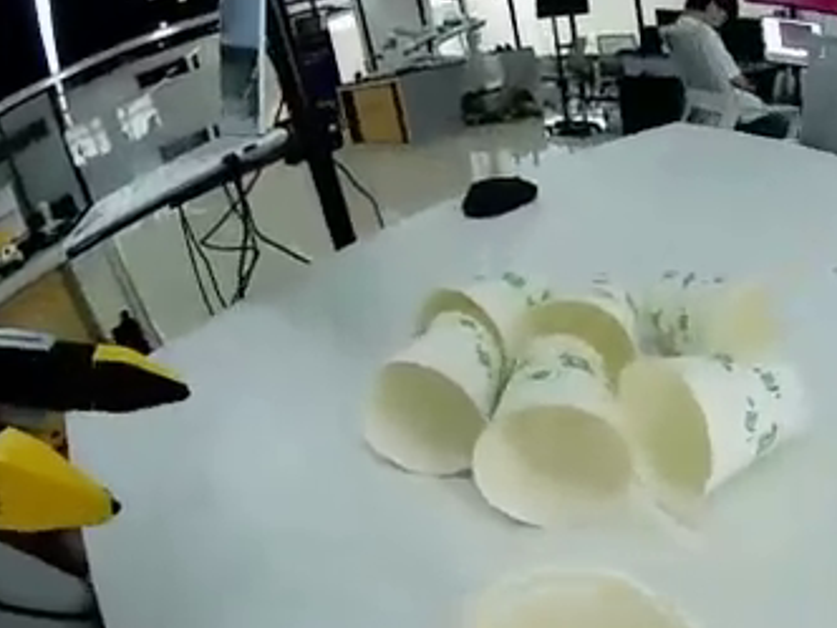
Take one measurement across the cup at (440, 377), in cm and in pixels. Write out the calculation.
Actual size ~ 9.1 cm
Endpoints: (404, 466), (466, 317)
Apparent size = sqrt((466 - 404)**2 + (466 - 317)**2) = 161 px
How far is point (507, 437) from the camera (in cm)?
23.7
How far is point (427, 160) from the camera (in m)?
3.843
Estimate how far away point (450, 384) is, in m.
0.257
